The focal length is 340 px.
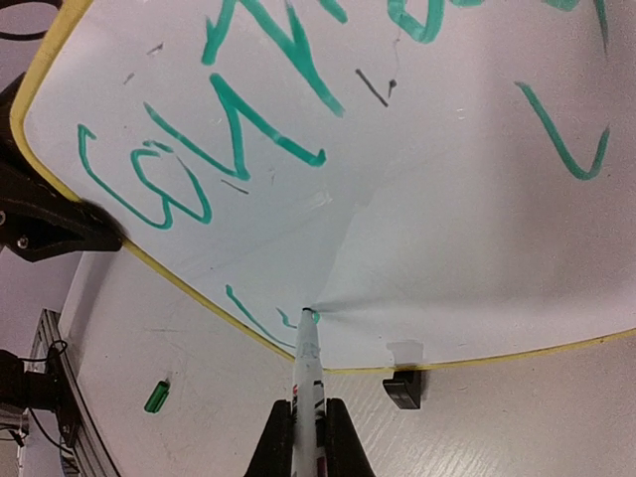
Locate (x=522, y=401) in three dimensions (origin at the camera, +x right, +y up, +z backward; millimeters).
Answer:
(119, -92, -153)

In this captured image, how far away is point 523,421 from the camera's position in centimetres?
14.8

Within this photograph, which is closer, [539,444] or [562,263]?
[562,263]

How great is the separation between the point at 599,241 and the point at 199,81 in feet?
0.392

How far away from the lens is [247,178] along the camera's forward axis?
0.285 ft

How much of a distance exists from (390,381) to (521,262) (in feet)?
0.347

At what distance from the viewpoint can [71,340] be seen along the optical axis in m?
0.485

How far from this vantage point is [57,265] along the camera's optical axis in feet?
1.766

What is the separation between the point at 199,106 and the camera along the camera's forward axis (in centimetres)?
7.1

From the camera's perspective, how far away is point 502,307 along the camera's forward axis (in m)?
0.118

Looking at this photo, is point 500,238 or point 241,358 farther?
point 241,358

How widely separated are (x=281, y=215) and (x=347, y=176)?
2.4 cm

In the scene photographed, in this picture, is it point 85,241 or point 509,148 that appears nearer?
point 509,148

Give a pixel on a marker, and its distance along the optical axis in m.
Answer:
(305,363), 0.108 m

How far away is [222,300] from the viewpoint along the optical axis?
0.148 meters

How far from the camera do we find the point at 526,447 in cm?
14.1

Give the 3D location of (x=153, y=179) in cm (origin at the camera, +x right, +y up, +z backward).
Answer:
(-4.6, 1.8, -9.2)

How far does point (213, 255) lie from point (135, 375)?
0.323m
